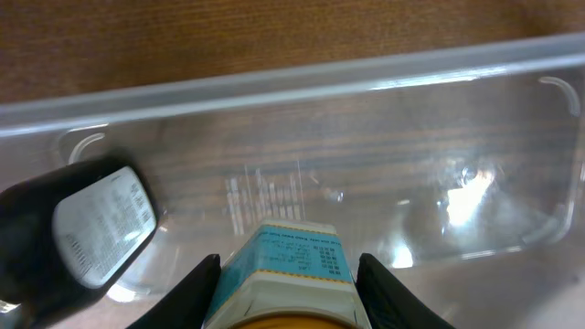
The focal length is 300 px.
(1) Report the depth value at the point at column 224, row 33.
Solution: 147 millimeters
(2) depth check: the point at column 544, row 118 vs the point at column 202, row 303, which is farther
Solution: the point at column 544, row 118
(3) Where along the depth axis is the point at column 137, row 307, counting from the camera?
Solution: 186 millimeters
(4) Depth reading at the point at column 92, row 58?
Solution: 146 millimeters
